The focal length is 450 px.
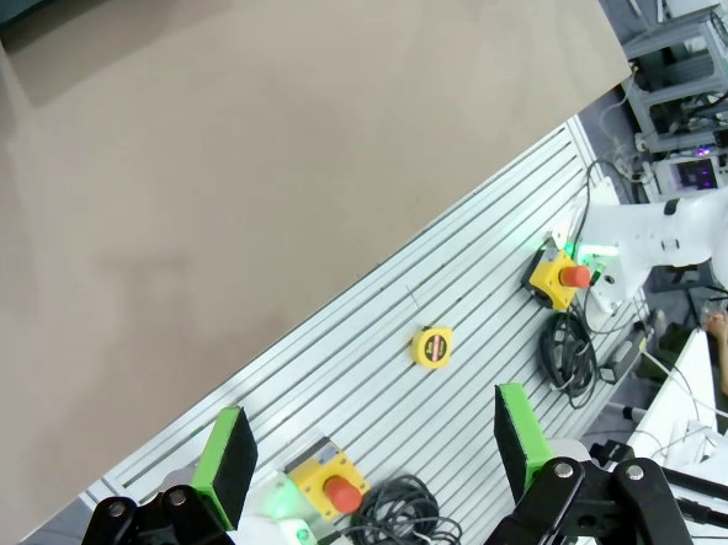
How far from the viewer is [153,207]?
1.169ft

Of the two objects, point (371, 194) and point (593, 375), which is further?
point (593, 375)

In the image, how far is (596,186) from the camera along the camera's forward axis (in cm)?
81.8

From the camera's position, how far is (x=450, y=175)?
49.4 centimetres

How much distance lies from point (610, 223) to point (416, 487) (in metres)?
0.568

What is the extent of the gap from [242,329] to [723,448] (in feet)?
3.654

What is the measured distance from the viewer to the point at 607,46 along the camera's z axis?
661mm

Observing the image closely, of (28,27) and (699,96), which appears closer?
(28,27)

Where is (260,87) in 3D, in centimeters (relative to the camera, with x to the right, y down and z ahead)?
(-9.9, -17.7, 39.6)

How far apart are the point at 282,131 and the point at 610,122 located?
2332 millimetres

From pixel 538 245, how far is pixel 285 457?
1.769ft

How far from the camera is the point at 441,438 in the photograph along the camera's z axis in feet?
2.184

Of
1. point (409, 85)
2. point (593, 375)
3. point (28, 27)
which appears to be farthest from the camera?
point (593, 375)

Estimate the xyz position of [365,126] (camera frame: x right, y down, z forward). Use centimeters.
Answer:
(0.1, -15.1, 44.6)

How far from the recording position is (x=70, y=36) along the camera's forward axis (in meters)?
0.310

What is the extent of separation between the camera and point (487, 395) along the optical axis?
0.704 m

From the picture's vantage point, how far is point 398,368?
626 mm

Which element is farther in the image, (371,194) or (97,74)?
(371,194)

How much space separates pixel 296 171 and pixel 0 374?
33.6 centimetres

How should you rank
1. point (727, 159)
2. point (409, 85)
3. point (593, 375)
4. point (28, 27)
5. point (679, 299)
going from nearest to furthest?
point (28, 27)
point (409, 85)
point (593, 375)
point (727, 159)
point (679, 299)

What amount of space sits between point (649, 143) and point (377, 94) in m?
2.431

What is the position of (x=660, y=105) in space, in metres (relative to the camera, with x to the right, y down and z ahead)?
(1.714, -0.980, 2.066)

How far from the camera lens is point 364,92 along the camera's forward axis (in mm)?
445
